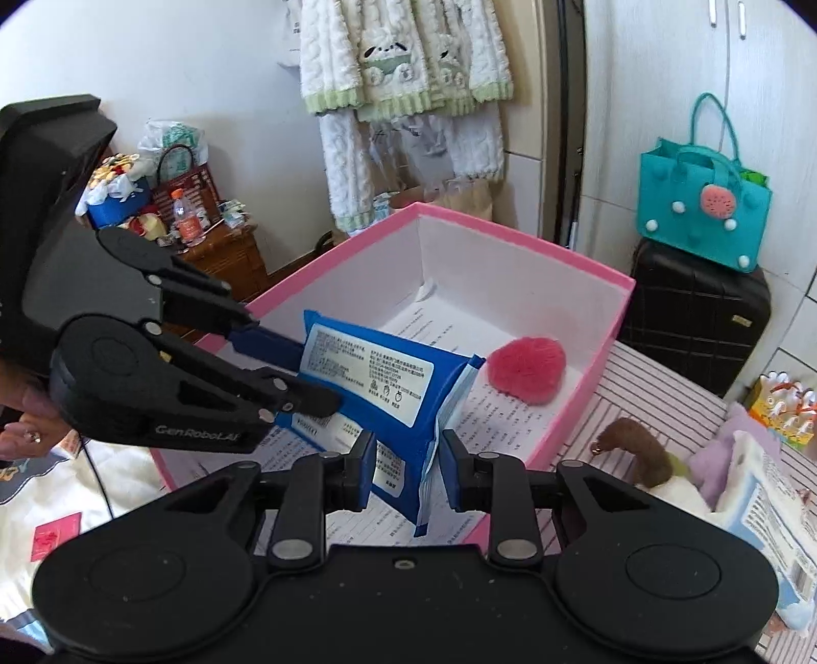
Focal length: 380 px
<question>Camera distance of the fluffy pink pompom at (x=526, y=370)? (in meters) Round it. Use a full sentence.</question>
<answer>In camera coordinates, the fluffy pink pompom at (x=526, y=370) has a depth of 0.29 metres.</answer>
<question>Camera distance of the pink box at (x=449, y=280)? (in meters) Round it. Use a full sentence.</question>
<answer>In camera coordinates, the pink box at (x=449, y=280) has a depth of 0.37 metres.</answer>
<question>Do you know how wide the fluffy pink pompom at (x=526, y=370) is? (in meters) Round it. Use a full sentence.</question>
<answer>For the fluffy pink pompom at (x=526, y=370), the width is 0.06 metres.</answer>
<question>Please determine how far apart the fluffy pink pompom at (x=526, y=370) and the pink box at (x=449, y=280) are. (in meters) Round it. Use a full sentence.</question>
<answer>distance from the fluffy pink pompom at (x=526, y=370) to the pink box at (x=449, y=280) is roughly 0.13 metres</answer>
